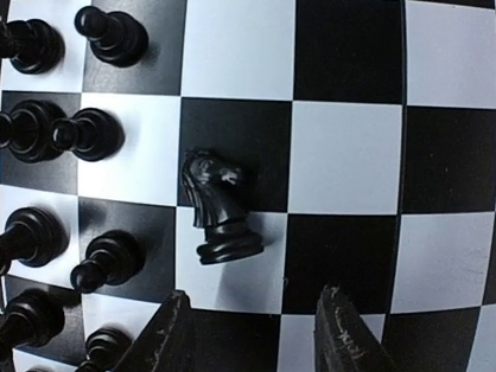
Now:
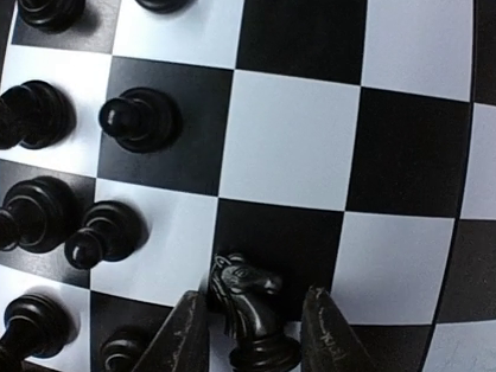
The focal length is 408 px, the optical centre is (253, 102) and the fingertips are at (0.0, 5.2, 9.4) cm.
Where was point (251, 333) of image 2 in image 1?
[214, 220]
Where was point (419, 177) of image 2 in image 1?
[360, 67]
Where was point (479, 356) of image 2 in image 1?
[457, 254]
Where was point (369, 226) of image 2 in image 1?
[318, 114]
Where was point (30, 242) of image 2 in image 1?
[23, 149]
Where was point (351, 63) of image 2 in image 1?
out of view
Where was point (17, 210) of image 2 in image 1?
[15, 117]
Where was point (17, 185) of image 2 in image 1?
[18, 104]
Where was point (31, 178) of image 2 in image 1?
[29, 99]
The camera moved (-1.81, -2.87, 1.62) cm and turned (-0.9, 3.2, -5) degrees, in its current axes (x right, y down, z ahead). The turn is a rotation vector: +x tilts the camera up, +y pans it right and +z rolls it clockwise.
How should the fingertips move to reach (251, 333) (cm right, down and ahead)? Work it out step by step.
Match in image 1: (214, 220)
Lens distortion: too large to triangulate
Estimated depth: about 8.8 cm
Right of the camera: about -0.1 cm
Down from the camera: about 5.6 cm
Offset = (right, down, depth) - fingertips = (-0.1, 5.6, 8.8) - (0.0, 5.2, 9.4) = (-0.1, 0.4, -0.6) cm
Would the fingertips close on that exact spot? yes
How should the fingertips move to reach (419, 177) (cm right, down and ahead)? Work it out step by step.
Match in image 1: (360, 67)
Lens distortion: large, but it mostly cancels out here
With the camera's turn undone = (360, 67) rotated by (0.9, -3.2, 5) degrees = (339, 69)
Shift in y = 69 - 177 = -108 px
Pixels from centre = 69 - 102 = -33 px
Depth = (focal length * move down - pixels from centre * move ahead) / shift = (408 * (-2.87) - (-33) * 1.62) / (-108) = (-1170.96 - (-53.46)) / (-108) = -1117.5 / (-108) = 10.3 cm
Right of the camera: about 4.5 cm
Down from the camera: about 2.0 cm
Offset = (right, down, depth) - fingertips = (4.5, 2.0, 10.3) - (0.0, 5.2, 9.4) = (4.5, -3.2, 0.9) cm
Would the fingertips close on that exact spot? no
